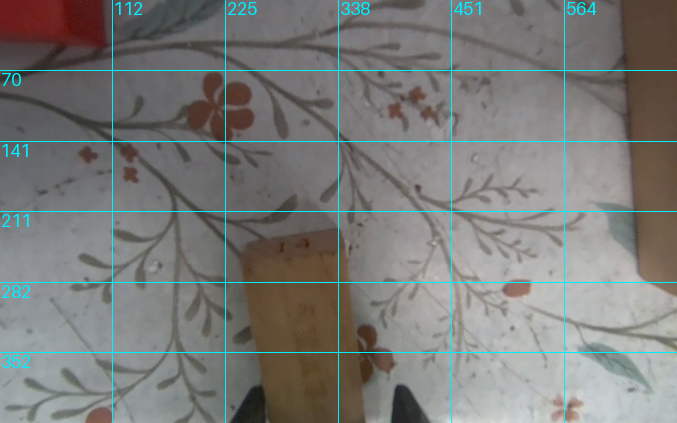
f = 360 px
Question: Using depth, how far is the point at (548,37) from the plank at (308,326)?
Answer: roughly 3.5 in

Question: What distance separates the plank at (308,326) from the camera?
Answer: I'd say 3.4 in.

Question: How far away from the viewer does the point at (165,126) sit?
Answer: Approximately 3.4 in.

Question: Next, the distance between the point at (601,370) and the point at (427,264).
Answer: They're about 2.6 in apart.

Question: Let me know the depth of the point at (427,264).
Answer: Estimated at 4.0 in.

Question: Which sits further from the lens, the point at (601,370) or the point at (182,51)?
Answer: Farther: the point at (601,370)

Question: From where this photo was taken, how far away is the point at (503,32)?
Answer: 3.4 in.

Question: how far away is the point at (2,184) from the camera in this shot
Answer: 3.3 in.

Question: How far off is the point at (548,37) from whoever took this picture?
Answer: The depth is 3.5 in.

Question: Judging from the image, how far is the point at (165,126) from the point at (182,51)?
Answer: Close to 0.7 in.

